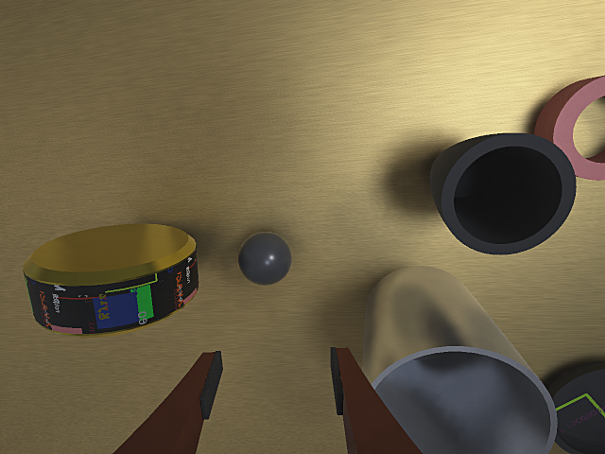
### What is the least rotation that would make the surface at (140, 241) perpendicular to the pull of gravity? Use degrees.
About 90 degrees

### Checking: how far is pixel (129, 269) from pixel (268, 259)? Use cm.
About 7.1 centimetres

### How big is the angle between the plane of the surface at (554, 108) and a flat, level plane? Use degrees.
About 90 degrees

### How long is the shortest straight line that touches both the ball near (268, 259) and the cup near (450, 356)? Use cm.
About 5.4 centimetres

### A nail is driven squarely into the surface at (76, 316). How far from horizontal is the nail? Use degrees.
About 80 degrees

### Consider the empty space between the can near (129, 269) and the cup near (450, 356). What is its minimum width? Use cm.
About 10.0 centimetres

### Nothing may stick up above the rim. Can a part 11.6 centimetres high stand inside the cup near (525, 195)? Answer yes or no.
No

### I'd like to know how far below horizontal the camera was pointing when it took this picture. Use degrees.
About 71 degrees

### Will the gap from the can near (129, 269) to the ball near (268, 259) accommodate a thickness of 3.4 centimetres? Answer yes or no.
No

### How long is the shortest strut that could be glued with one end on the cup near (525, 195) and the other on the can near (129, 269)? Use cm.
About 13.1 centimetres

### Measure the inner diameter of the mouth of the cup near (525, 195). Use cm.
About 4.0 centimetres

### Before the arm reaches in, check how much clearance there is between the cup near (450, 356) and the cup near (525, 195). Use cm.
About 3.1 centimetres

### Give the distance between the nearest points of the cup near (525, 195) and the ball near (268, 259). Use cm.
About 8.6 centimetres

